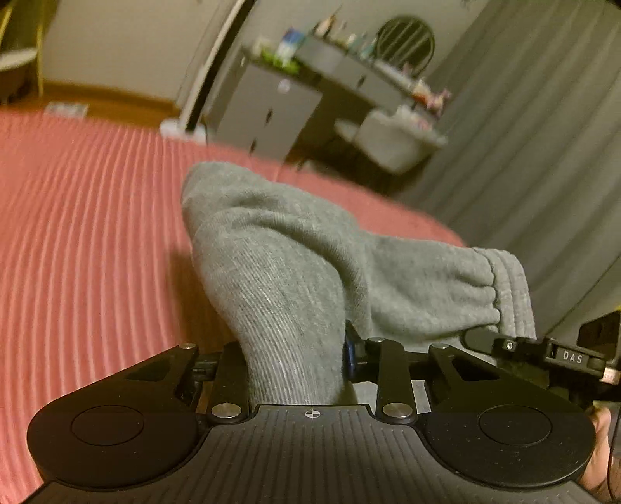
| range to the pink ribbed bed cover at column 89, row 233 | 0.213 metres. |
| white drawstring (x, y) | Not in frame. |
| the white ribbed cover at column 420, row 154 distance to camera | No white ribbed cover in view. |
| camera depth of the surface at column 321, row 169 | 1.749 metres. |
